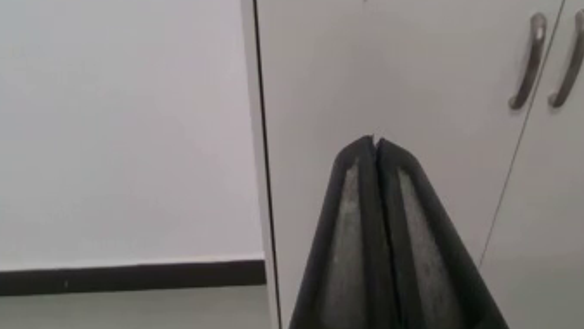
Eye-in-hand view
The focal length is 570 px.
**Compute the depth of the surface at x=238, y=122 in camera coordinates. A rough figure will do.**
Somewhere near 844 mm.

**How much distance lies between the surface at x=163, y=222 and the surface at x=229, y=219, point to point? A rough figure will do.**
Around 111 mm, point to point.

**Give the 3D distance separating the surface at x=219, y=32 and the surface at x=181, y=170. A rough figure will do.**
255 mm or so.

